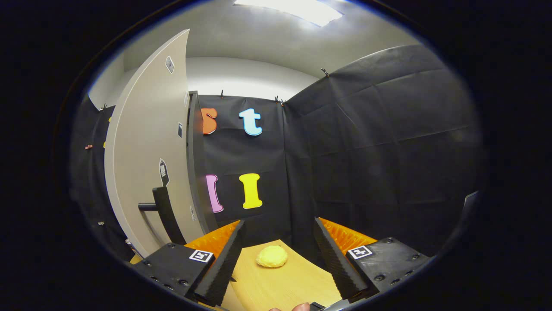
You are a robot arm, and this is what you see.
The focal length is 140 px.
At what distance from the camera does the spot at (233, 117) appear? Answer in a sentence.
=> The spot at (233, 117) lies at roughly 101.4 centimetres from the camera.
For this image, is the spot at (282, 105) less than 80 centimetres away from the camera? Answer yes or no.
=> No
Is it the case that the spot at (354, 85) is closer to the camera than the spot at (294, 155)? Answer yes or no.
=> Yes
From the camera's point of view, is the spot at (313, 164) more than 200 centimetres away? Answer yes or no.
=> No
Camera distance of the spot at (222, 129)? Answer in a sentence.
=> The estimated depth of the spot at (222, 129) from the camera is 96.0 centimetres.
is the spot at (352, 115) closer than 30 centimetres to the camera
Answer yes or no.
=> No
